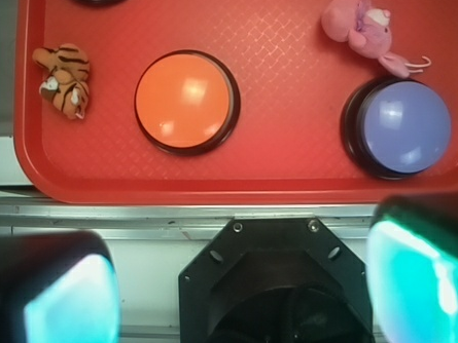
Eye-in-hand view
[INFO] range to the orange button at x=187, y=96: 250 mm
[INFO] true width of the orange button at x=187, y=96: 77 mm
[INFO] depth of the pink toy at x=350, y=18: 256 mm
